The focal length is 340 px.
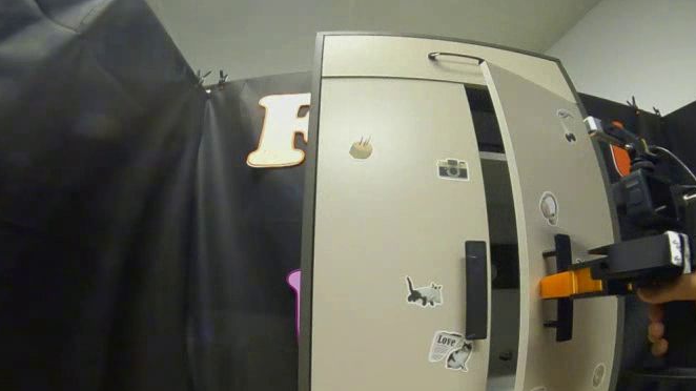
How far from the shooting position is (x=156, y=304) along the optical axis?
2.383 feet

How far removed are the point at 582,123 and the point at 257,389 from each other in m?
1.13

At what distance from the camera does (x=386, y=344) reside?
413 mm

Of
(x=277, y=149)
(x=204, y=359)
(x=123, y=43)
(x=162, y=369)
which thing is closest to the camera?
(x=123, y=43)

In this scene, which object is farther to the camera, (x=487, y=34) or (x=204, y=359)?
(x=487, y=34)

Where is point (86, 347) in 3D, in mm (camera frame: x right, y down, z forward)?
(-502, 294, 431)

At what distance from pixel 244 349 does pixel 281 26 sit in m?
2.23

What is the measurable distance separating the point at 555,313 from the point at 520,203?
171 mm

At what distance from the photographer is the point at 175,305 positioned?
2.700 feet

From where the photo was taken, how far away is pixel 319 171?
508 mm

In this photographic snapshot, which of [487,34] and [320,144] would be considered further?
[487,34]

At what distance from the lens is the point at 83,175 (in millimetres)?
499

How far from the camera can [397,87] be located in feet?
1.89

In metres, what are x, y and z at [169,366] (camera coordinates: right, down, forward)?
(-0.502, 0.514, 0.721)

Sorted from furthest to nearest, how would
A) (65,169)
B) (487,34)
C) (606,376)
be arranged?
(487,34) → (65,169) → (606,376)

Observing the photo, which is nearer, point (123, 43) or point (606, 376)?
point (606, 376)

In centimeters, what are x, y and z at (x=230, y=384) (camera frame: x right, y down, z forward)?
(-34.9, 61.5, 79.5)

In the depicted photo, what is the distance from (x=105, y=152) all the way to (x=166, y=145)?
28.7cm

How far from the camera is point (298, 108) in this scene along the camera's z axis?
1.10 metres

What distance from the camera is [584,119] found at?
552 millimetres

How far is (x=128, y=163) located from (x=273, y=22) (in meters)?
1.85

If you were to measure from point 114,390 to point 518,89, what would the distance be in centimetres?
101.5

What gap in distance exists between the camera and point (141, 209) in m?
0.71
